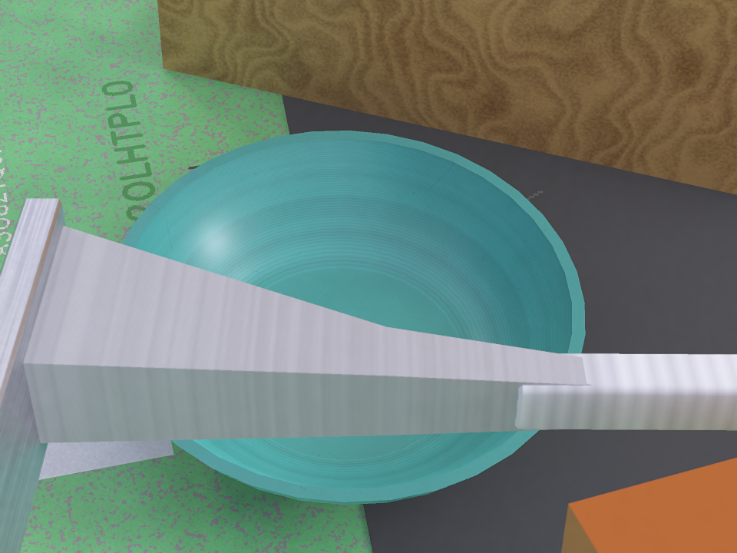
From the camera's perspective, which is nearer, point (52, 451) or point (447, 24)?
point (52, 451)

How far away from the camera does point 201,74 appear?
0.402 metres

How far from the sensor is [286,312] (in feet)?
0.653

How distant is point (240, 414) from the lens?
19.5cm

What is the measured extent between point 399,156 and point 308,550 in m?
0.104

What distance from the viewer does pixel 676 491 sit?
0.550ft

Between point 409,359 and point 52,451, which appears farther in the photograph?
point 52,451

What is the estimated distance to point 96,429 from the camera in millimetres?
197

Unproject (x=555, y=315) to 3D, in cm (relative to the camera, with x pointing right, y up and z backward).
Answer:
(4.4, -0.9, -32.1)

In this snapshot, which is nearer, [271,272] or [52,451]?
[52,451]

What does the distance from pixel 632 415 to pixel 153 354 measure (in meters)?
0.068

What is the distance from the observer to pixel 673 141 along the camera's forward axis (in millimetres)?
374

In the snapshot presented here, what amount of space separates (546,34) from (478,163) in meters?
0.044

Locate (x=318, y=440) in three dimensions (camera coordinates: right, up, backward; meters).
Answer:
(-0.012, -0.038, -0.317)

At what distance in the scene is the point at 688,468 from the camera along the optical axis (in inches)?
12.65

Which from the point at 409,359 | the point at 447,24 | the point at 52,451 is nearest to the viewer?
the point at 409,359

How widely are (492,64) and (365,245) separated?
6.3 cm

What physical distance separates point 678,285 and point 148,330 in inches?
7.84

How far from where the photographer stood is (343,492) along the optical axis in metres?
0.280

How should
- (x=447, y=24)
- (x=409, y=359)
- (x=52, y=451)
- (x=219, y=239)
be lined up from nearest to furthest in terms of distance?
(x=409, y=359) → (x=52, y=451) → (x=219, y=239) → (x=447, y=24)

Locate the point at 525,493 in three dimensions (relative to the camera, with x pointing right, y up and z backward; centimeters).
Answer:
(3.6, -5.0, -31.5)

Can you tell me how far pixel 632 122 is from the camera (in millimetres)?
373

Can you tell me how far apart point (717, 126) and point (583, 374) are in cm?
19.2
